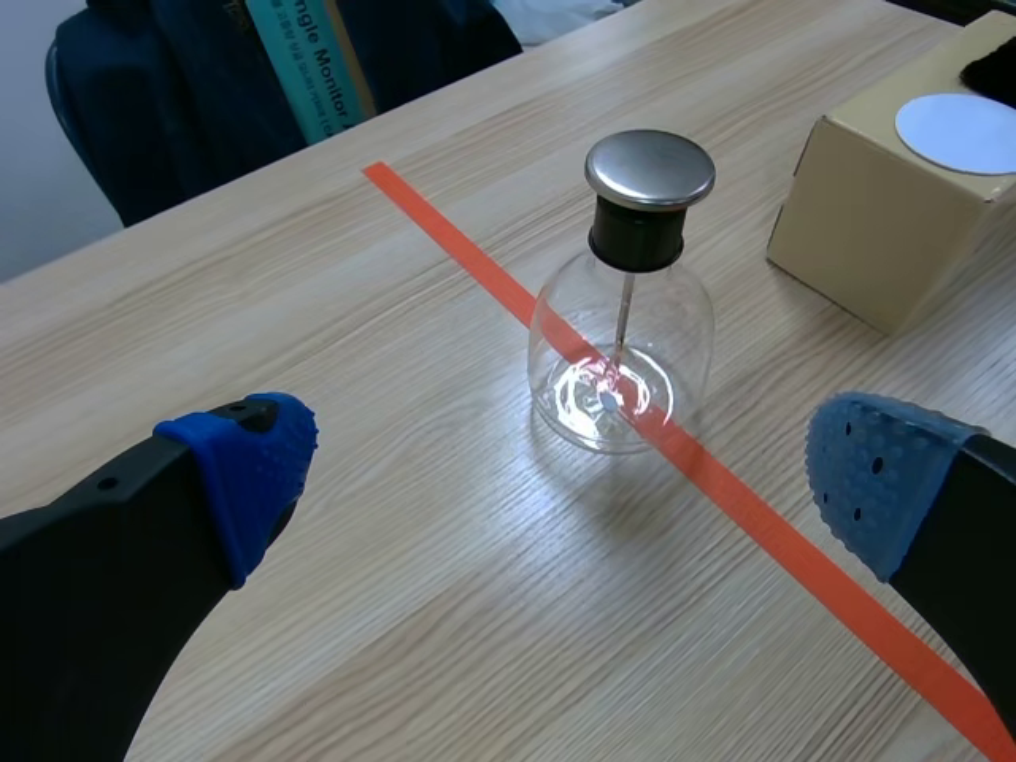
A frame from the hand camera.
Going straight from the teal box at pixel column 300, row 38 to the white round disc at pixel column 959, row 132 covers 507mm.
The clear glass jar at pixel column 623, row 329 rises 155mm from the table.
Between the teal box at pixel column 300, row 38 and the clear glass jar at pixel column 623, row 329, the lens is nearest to the clear glass jar.
